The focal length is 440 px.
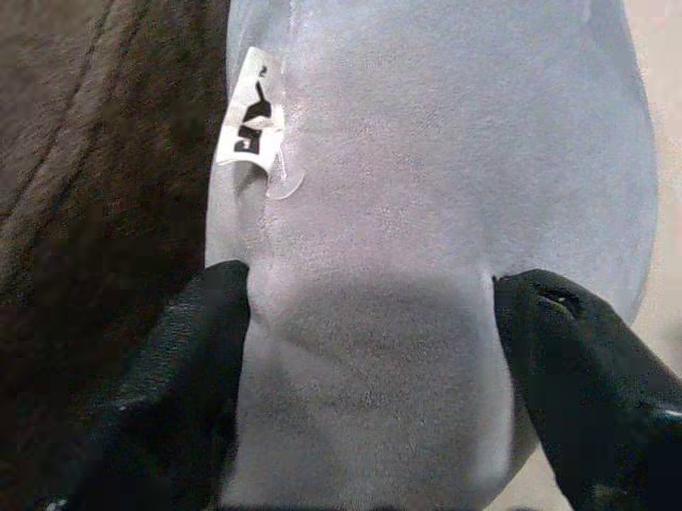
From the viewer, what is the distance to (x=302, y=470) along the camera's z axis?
0.272 ft

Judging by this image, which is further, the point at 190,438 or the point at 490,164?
the point at 490,164

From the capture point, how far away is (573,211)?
0.358 ft

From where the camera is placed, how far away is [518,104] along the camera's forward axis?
0.10 metres

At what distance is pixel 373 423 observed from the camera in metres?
0.08

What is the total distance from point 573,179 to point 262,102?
79 millimetres

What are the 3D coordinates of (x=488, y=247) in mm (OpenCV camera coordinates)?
(31, -2, 93)

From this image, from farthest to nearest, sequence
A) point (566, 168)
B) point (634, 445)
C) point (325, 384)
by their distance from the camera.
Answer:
point (566, 168)
point (325, 384)
point (634, 445)

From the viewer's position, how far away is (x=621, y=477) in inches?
2.45

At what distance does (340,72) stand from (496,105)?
1.42 inches

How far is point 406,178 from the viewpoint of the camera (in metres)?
0.09

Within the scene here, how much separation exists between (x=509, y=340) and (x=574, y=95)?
71mm

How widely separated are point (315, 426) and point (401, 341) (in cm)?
2.3

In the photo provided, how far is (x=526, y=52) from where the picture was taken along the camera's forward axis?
106 millimetres

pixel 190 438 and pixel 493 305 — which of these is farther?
pixel 493 305

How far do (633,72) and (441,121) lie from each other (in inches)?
3.01

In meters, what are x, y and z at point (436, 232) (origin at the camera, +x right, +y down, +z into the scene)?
(0.019, -0.005, 0.088)

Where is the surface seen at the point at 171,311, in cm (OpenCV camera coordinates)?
(-3.0, 1.0, 7.8)

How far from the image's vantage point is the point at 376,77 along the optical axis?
0.09 m

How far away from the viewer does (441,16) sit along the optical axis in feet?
0.32

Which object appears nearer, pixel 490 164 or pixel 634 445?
pixel 634 445

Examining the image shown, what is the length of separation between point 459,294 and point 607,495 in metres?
0.04

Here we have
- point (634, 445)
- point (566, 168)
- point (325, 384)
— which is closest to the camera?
point (634, 445)
